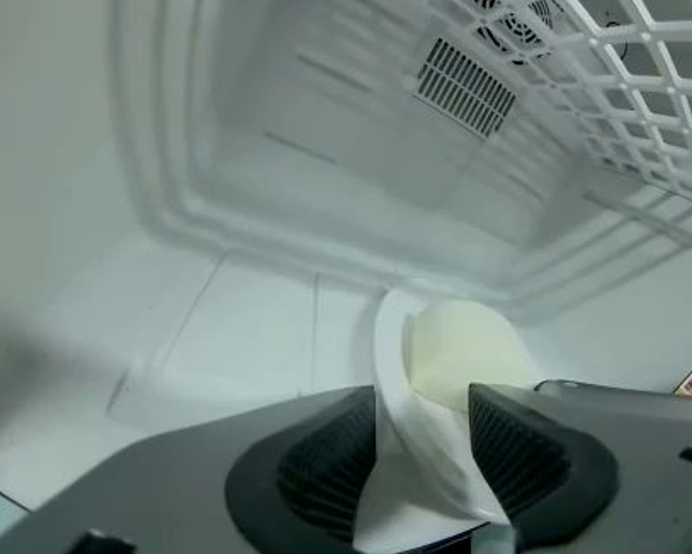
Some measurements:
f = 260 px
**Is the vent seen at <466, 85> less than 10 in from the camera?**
yes

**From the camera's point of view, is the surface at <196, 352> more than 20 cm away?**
no

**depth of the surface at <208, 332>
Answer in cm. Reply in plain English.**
From the lens, the surface at <208, 332> is about 12.6 cm away.

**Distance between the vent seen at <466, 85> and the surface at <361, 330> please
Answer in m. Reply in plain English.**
As the crow flies, the vent seen at <466, 85> to the surface at <361, 330> is 0.200 m.

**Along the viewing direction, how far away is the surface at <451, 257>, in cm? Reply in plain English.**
Along the camera's viewing axis, the surface at <451, 257> is 23.6 cm out.

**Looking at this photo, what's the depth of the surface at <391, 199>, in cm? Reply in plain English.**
Relative to the camera, the surface at <391, 199> sits at a depth of 20.4 cm.

